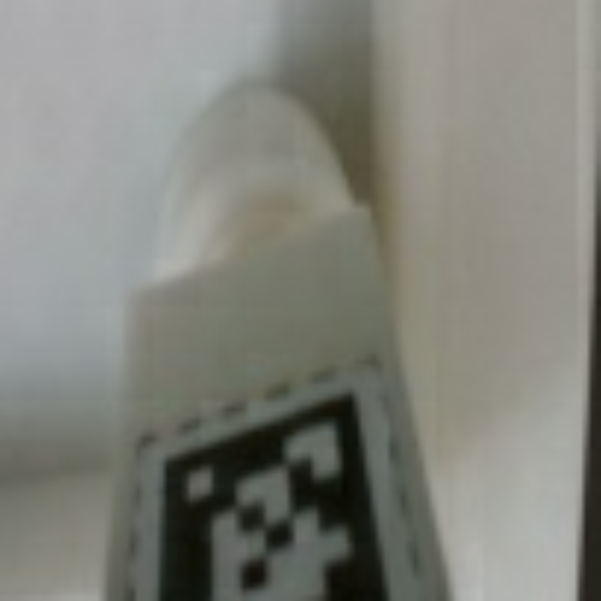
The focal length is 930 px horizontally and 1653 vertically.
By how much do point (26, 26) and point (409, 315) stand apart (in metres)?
0.07

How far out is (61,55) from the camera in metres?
0.15

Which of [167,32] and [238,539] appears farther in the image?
[167,32]

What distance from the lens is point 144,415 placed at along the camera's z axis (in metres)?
0.10

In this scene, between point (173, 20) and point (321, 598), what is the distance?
7.9 cm

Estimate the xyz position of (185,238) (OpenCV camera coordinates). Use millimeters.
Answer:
(-16, -5, 131)

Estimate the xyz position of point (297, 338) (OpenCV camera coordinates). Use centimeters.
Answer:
(0.0, 0.2, 10.3)

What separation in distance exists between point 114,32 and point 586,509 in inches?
3.80

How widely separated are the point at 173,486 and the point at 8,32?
0.228 ft

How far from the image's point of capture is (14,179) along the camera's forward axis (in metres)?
0.15

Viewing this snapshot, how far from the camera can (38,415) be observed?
15.6 centimetres

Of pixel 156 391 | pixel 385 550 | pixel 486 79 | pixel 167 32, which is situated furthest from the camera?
pixel 167 32

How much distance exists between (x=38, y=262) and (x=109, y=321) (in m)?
0.01

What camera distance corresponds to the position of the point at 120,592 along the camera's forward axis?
0.285 feet

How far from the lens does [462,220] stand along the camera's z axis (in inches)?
5.11

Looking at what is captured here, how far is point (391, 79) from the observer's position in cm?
13.3

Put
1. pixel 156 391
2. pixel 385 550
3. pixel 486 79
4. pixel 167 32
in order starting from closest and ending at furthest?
pixel 385 550 < pixel 156 391 < pixel 486 79 < pixel 167 32

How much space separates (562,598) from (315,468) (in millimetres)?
65

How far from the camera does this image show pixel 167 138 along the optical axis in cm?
15.0

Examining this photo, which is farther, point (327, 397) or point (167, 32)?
point (167, 32)

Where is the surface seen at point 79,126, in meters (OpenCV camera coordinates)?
(-0.035, -0.016, 0.148)

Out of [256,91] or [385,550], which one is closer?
[385,550]

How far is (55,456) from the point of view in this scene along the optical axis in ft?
0.51
